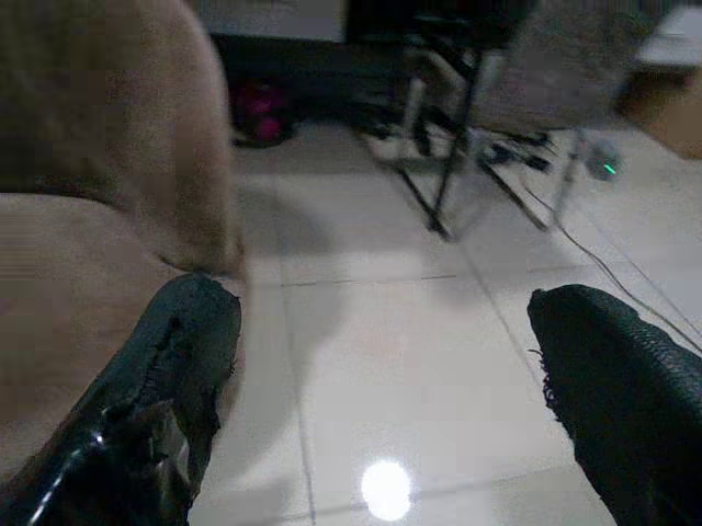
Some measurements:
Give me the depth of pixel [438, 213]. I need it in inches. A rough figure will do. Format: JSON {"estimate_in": 54}
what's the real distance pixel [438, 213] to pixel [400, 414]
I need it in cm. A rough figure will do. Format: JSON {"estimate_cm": 66}
